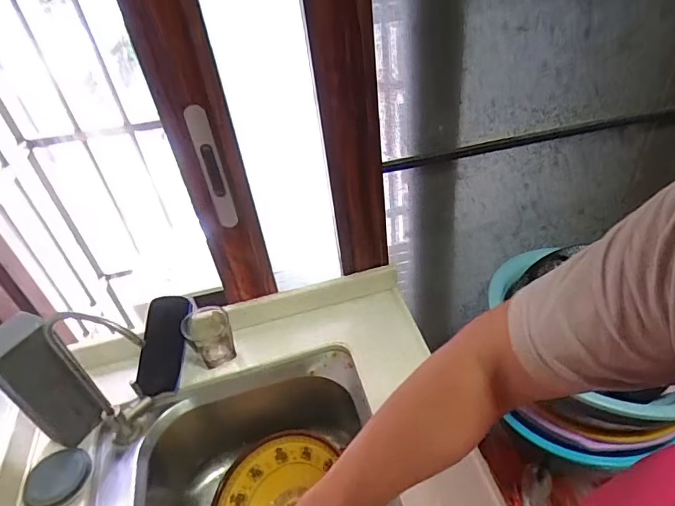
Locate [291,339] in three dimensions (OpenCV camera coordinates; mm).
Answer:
(-77, 150, 840)

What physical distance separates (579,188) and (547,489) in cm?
59.7

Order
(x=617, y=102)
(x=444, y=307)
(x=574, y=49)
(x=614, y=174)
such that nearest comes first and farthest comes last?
(x=574, y=49), (x=617, y=102), (x=614, y=174), (x=444, y=307)

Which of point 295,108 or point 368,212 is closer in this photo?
point 368,212

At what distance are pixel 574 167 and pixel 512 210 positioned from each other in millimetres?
135

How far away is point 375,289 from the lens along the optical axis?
0.889 metres

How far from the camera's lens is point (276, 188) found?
1358 millimetres

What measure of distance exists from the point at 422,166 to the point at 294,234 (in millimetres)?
714

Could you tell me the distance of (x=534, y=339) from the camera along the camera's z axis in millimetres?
339

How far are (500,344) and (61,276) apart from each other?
1.419 metres

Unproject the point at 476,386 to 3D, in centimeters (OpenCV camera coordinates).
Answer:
(12.2, 11.7, 40.7)

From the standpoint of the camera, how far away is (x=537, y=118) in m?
0.778

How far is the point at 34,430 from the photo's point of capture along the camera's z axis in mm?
728

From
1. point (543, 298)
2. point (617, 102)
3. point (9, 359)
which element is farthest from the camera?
point (617, 102)

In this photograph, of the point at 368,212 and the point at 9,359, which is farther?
the point at 368,212

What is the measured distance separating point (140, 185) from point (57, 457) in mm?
1068

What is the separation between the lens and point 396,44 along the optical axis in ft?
2.381

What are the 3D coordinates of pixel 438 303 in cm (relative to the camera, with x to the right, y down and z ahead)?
(22.3, 11.1, 103.0)

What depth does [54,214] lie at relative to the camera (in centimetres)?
153.1

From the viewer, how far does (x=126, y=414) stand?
2.490ft

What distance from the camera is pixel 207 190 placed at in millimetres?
791

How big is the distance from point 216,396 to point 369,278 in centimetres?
32.5

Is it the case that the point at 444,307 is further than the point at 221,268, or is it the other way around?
the point at 444,307
